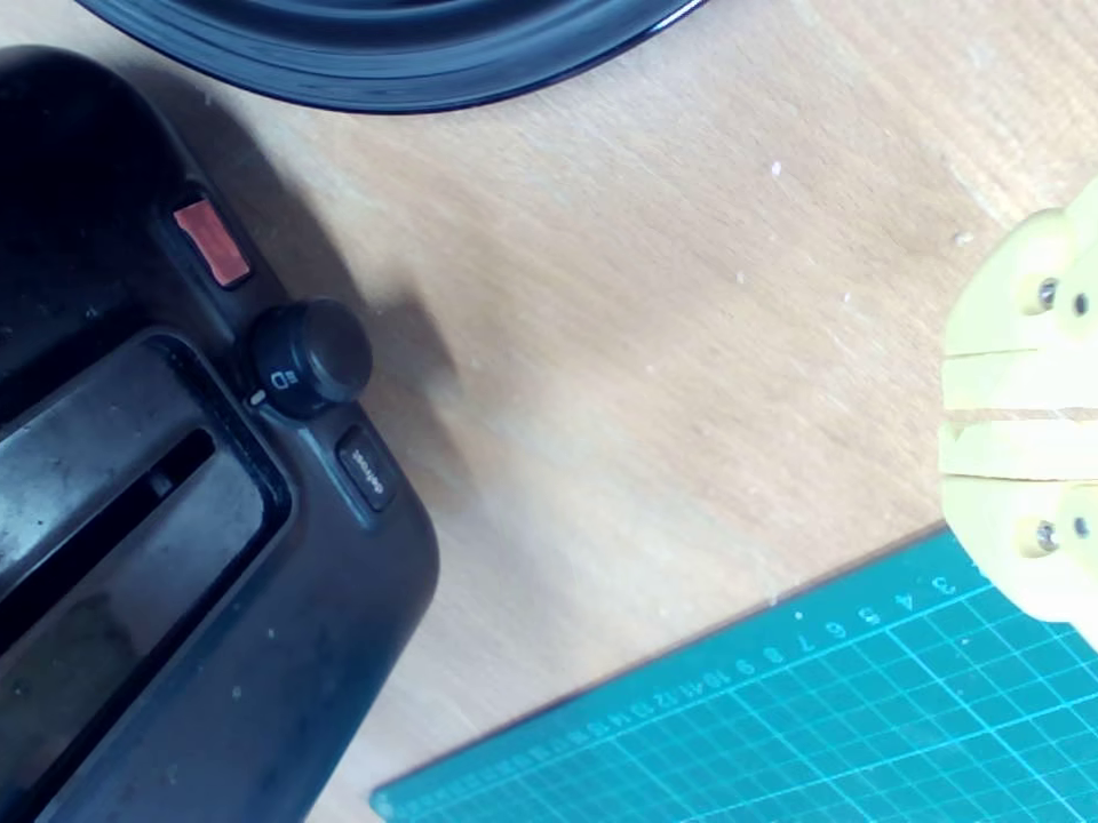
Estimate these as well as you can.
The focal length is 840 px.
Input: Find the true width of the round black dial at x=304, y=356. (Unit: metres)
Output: 0.038 m.
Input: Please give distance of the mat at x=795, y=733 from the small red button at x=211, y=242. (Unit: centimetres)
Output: 30.1 cm.
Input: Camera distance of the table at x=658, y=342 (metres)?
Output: 0.284 m.
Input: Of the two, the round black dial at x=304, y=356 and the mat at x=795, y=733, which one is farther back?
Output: The mat.
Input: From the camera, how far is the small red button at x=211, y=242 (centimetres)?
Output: 25.9 cm.
